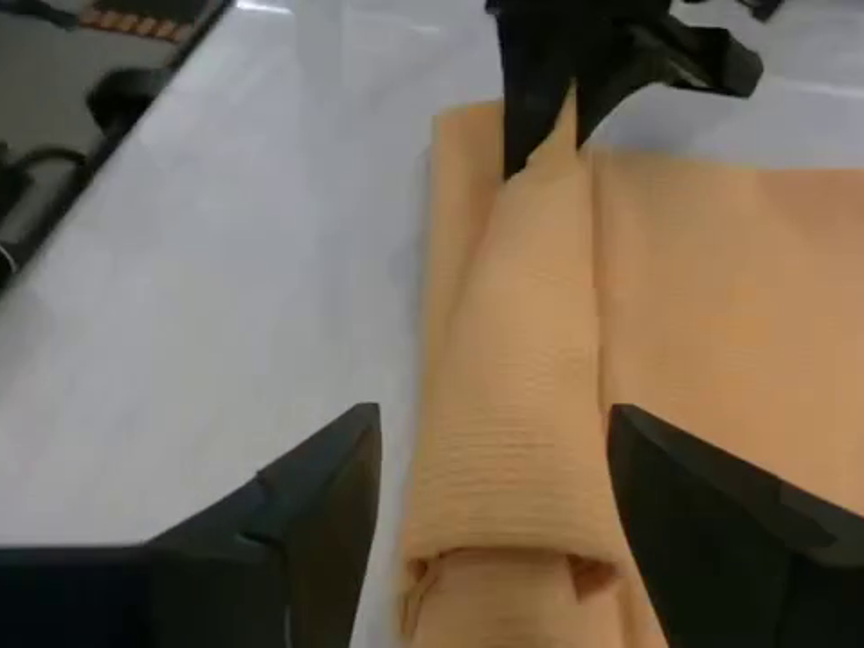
- What's the fingertip-to-target distance if the target is the cloth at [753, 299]?
[1] 0.198 m
[2] 0.133 m
- [1] 0.198 m
